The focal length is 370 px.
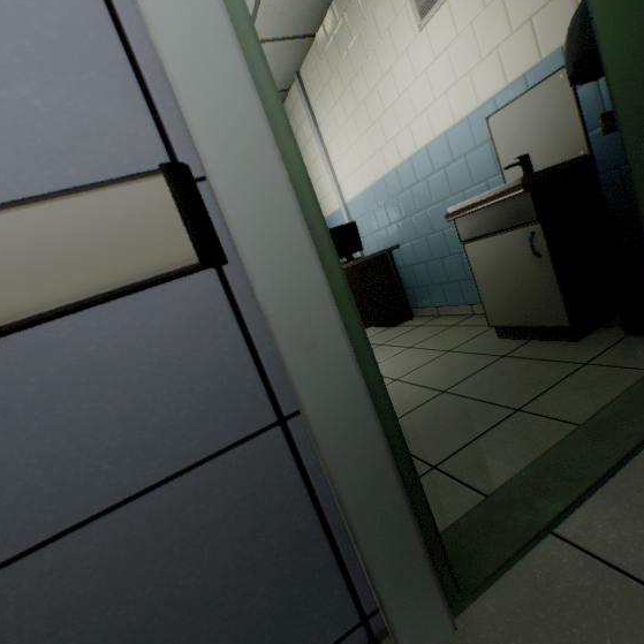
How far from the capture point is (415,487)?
0.85 metres

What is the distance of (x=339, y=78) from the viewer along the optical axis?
3939 mm

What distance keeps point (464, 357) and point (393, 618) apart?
6.34 ft

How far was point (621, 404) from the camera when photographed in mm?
1365

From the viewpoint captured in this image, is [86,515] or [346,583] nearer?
[86,515]

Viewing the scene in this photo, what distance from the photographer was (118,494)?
0.64 meters

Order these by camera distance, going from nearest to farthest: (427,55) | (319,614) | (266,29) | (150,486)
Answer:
(150,486), (319,614), (427,55), (266,29)

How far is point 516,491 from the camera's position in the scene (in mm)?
1156

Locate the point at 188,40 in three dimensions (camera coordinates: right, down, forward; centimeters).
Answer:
(-24, -50, 66)

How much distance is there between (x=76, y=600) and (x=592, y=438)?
1.48 m

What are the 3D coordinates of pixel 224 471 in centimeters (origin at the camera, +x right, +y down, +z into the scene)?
(-18, 28, 70)

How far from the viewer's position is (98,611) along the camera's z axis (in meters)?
0.63

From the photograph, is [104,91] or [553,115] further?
[553,115]

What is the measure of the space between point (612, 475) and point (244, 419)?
1140 millimetres

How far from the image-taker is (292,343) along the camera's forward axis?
0.72m

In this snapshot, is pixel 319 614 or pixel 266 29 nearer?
pixel 319 614

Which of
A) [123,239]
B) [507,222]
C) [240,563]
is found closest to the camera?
[123,239]

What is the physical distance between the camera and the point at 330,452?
751mm

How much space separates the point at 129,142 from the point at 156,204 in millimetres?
139

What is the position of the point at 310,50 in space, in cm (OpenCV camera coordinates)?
(-12, -310, 420)

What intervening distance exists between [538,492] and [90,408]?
4.01ft

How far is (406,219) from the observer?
385 cm

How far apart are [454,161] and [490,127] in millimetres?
428
